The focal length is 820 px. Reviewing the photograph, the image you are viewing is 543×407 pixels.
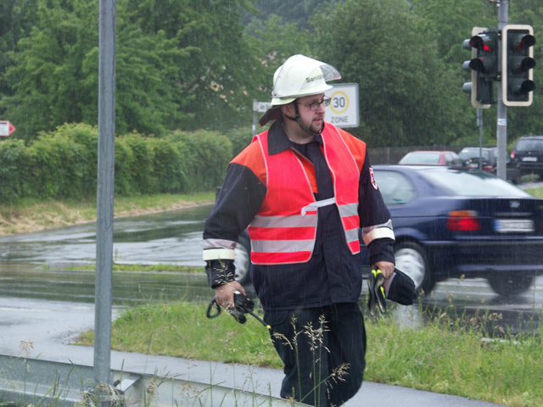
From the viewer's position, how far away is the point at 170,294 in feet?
33.8

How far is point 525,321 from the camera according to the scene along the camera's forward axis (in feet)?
24.5

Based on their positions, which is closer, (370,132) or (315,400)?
(315,400)

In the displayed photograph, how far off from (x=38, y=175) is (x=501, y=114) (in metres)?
17.2

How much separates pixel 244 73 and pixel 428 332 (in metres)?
51.5

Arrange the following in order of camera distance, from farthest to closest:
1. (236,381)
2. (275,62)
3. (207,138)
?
(275,62)
(207,138)
(236,381)

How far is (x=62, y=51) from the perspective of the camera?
41.9m

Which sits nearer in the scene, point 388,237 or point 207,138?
point 388,237

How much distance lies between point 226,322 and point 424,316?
1.84m

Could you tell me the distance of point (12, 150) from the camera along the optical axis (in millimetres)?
23812

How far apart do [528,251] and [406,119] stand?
4581 cm

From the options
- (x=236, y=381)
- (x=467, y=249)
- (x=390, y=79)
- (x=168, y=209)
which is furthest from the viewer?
(x=390, y=79)

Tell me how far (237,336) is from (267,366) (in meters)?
0.58

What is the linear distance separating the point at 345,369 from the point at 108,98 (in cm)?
166

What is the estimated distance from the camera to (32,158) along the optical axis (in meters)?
24.7

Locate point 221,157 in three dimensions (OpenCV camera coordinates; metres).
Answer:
(-2.39, -2.23, 39.31)

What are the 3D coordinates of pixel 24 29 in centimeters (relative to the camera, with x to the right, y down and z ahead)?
(-1626, -1146, 5362)

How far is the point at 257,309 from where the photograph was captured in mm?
8430

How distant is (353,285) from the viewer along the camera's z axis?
11.6ft

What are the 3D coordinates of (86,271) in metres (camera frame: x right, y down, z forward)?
(-3.10, 1.14, 13.63)

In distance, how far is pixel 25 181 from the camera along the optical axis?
80.3 feet

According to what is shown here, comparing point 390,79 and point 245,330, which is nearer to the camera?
point 245,330

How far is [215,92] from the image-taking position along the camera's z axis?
5559 cm
